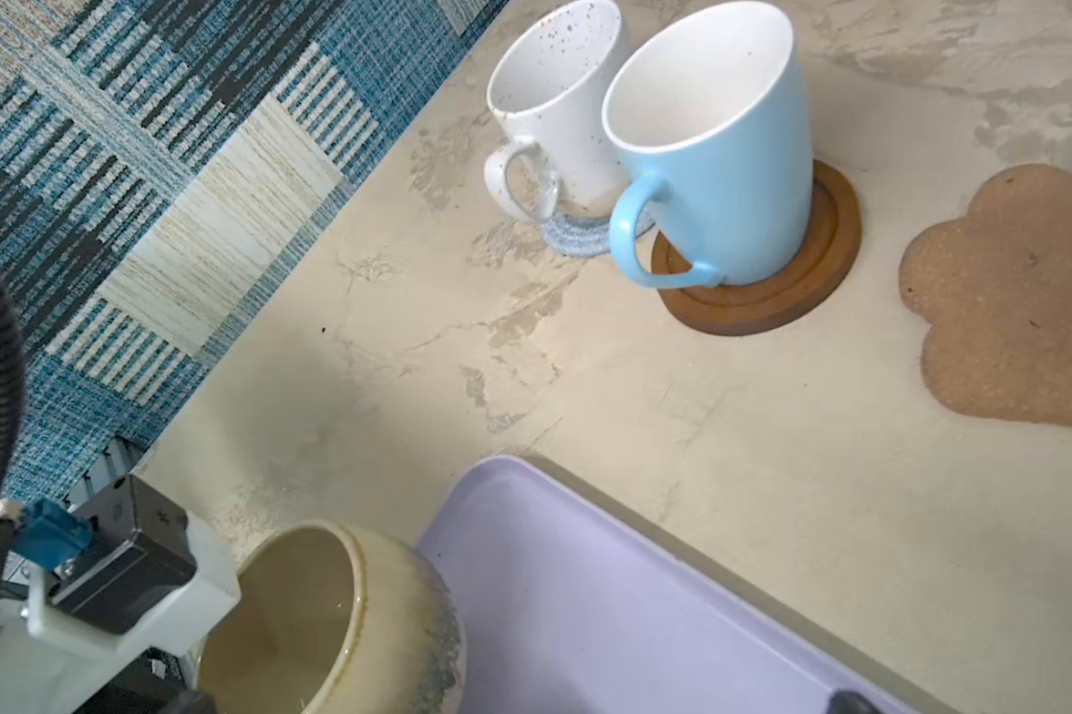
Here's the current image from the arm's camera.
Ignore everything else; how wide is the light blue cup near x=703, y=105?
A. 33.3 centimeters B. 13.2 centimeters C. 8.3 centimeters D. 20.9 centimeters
C
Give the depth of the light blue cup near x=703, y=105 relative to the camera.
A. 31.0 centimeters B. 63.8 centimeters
A
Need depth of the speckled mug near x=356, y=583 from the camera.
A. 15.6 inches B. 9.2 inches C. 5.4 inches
B
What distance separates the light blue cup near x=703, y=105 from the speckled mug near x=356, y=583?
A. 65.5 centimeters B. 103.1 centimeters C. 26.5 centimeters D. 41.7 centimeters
C
